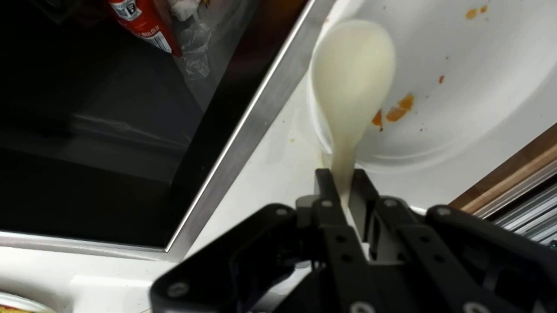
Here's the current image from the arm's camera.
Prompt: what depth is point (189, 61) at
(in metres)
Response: Point (189, 61) sits about 0.435 m away.

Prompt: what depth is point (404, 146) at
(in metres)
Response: Point (404, 146) sits about 0.217 m away.

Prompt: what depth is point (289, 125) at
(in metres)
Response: Point (289, 125) sits about 0.193 m away.

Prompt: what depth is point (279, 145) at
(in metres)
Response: Point (279, 145) sits about 0.204 m away.

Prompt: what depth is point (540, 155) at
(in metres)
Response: Point (540, 155) sits about 0.347 m away.

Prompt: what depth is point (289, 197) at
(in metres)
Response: Point (289, 197) sits about 0.244 m away.

